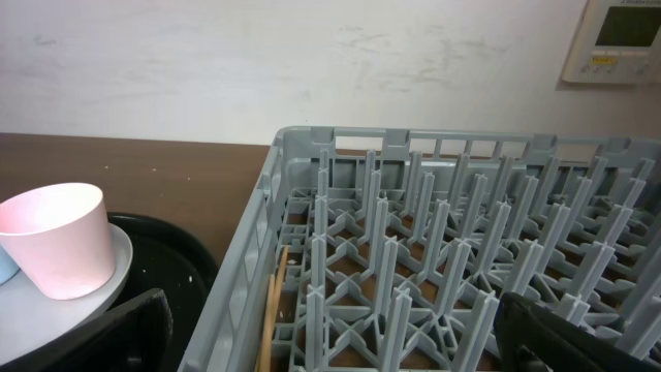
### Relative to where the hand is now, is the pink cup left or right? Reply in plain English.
Confirmed: left.

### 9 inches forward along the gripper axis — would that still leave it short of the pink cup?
no

